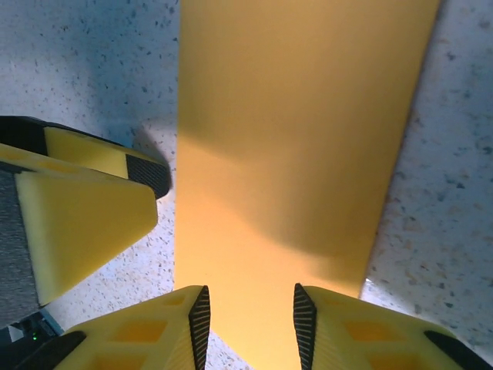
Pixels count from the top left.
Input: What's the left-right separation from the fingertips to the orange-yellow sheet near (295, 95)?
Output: right 14 mm
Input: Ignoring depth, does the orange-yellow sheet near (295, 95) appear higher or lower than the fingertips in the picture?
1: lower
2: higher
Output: 2
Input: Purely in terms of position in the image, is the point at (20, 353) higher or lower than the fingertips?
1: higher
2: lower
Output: 2
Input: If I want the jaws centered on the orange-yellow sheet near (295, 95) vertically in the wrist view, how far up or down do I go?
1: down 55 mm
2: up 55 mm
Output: 2
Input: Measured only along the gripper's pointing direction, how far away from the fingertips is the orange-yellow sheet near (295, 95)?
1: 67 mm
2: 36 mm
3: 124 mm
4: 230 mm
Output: 2
